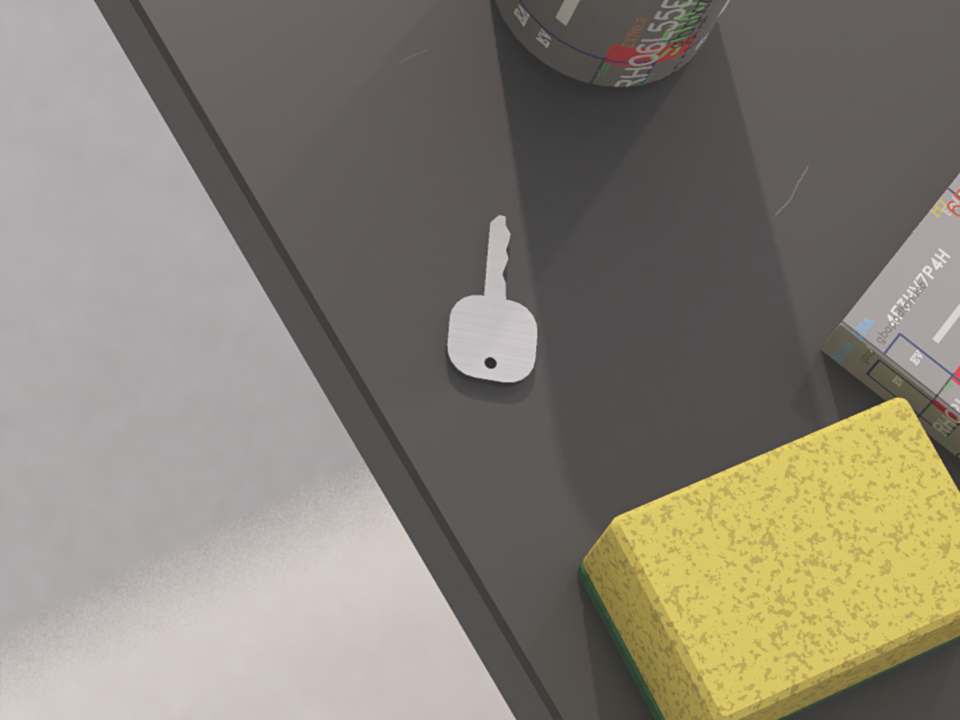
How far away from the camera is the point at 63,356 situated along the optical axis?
1739 mm

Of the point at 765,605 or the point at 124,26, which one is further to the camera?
the point at 124,26

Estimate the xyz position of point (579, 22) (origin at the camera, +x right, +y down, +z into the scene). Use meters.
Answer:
(0.030, -0.103, 1.108)

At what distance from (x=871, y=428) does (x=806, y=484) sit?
2.9 cm

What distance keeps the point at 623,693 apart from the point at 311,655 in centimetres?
65.8

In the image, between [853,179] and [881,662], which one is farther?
[853,179]

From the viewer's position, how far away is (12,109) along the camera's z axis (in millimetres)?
1784

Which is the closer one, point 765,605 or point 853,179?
point 765,605

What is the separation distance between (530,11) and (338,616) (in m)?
0.646

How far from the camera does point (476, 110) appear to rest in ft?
3.702

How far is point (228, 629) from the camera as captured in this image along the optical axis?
1.703 m

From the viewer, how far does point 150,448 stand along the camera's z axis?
1.730m

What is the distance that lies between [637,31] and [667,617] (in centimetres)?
18.9

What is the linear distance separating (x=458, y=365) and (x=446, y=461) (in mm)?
30

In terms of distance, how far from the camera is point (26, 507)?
1704 millimetres

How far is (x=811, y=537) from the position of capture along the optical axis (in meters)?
1.051

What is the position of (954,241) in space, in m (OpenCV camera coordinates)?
(0.147, -0.037, 1.127)

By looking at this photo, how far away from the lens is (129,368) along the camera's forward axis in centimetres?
174.4

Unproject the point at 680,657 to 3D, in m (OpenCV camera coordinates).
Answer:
(0.057, 0.084, 1.028)

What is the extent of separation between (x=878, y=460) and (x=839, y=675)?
0.067m

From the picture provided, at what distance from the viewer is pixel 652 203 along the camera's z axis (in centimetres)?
113.0
